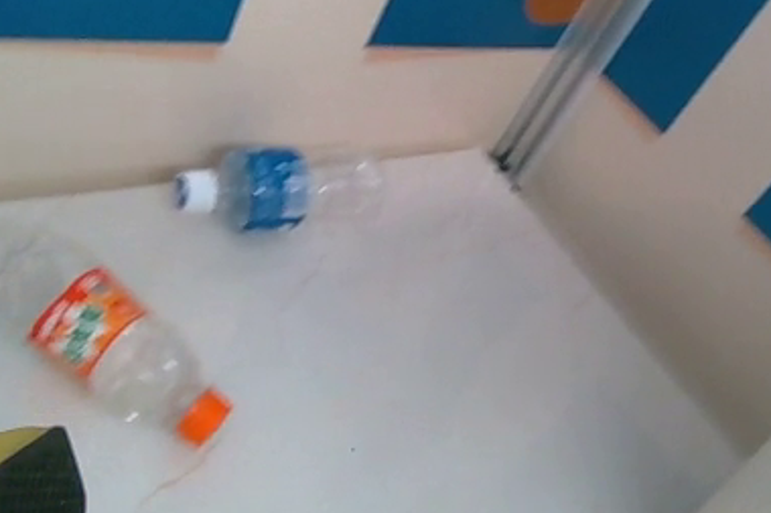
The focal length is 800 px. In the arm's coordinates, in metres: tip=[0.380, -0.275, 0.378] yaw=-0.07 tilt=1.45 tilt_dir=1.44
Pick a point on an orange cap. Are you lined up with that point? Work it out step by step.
Orange cap: at (209, 410)
Where the gripper would land if lowered straight down: below the picture
Gap right in the picture: about -0.010 m
Gap up in the picture: about 0.239 m
Picture right, in the arm's axes = (cos(yaw), sin(yaw)) = (cos(-0.07), sin(-0.07)) = (0.998, -0.070)
Picture up, in the arm's axes = (-sin(yaw), cos(yaw)) = (0.070, 0.998)
Move = gap right * picture right + gap up * picture up = -0.010 * (0.998, -0.070) + 0.239 * (0.070, 0.998) = (0.007, 0.239) m
Goal = tip + move = (0.380, -0.275) + (0.007, 0.239) = (0.387, -0.036) m
Length of the move = sqrt(0.007^2 + 0.239^2) = 0.239 m
Lined up (within 0.02 m)? 0.239 >= 0.02, so no
